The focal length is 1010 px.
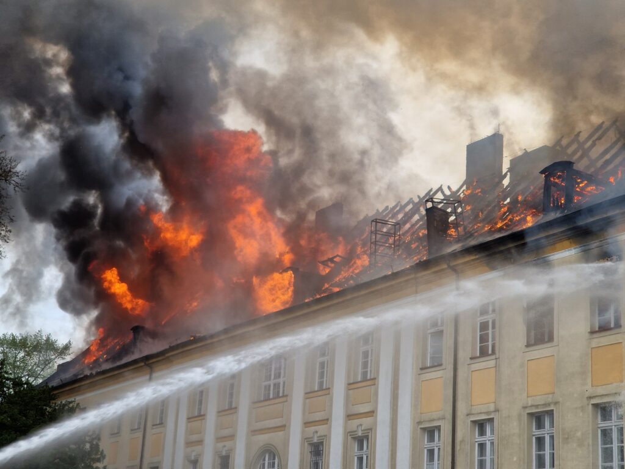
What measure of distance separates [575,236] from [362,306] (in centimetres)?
943

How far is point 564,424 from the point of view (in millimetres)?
24641

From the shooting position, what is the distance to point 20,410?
3494 centimetres

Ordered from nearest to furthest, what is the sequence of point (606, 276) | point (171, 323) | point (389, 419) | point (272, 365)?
point (606, 276) < point (389, 419) < point (272, 365) < point (171, 323)

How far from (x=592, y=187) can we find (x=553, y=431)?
7.87 m

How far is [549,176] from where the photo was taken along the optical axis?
96.0 ft

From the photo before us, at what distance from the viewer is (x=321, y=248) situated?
49094mm

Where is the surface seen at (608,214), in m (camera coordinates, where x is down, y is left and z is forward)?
(-0.49, -7.25, 24.86)

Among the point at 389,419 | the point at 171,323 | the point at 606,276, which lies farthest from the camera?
the point at 171,323

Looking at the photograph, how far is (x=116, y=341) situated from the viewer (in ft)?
193

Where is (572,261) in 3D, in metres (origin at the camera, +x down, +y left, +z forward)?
(0.70, -6.67, 25.97)

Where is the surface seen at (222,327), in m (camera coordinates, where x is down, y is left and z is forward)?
(4.34, 4.20, 47.28)

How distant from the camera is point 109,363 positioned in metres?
53.9

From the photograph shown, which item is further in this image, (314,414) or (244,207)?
(244,207)

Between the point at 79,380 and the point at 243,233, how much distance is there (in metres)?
11.5

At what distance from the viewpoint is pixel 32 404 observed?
35.3 m

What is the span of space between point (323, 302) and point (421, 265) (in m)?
5.49

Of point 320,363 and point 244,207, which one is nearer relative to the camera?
point 320,363

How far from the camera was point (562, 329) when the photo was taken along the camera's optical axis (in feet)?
83.8

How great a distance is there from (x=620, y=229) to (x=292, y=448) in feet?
48.6

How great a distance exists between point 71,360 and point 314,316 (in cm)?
3225

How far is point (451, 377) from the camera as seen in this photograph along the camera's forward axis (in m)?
28.7

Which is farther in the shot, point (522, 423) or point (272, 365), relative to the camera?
point (272, 365)
